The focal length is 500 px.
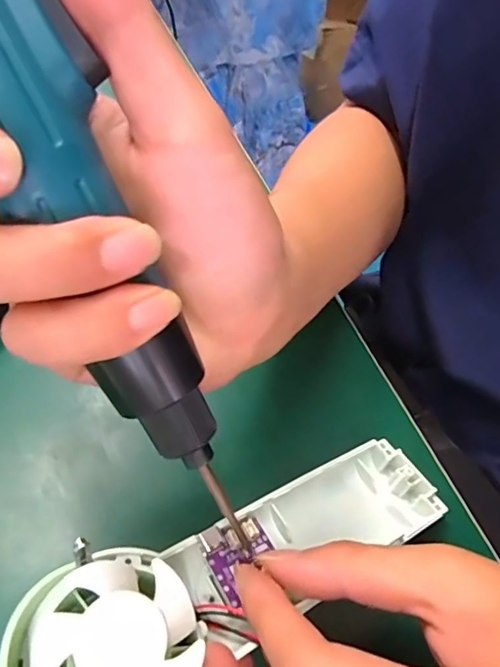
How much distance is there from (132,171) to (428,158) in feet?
0.688

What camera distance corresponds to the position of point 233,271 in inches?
5.92

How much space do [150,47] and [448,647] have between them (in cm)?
17.8

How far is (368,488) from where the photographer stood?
22.9 cm

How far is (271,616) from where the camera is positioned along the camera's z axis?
0.148 meters

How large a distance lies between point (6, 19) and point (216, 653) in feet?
0.588

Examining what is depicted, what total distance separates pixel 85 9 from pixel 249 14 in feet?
2.863

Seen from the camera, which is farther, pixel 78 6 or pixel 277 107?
pixel 277 107

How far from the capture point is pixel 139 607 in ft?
0.489

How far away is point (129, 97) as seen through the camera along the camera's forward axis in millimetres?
131

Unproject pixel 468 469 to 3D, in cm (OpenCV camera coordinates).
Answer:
(13.7, 8.6, 32.3)

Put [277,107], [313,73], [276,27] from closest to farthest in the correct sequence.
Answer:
[276,27] → [277,107] → [313,73]

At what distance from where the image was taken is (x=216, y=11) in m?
0.869

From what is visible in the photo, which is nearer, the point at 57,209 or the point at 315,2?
the point at 57,209

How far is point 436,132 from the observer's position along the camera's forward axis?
0.284 meters

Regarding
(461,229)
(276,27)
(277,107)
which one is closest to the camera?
(461,229)

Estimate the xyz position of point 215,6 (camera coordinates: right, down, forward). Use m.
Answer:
(-0.061, -0.546, 0.866)

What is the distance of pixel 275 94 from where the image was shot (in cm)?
97.5

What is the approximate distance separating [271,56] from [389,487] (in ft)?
2.929

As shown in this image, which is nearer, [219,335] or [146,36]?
[146,36]

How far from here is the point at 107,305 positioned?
12.3 centimetres

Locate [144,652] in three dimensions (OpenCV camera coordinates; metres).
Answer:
(-0.031, 0.093, 0.141)

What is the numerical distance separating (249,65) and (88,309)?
92.7cm
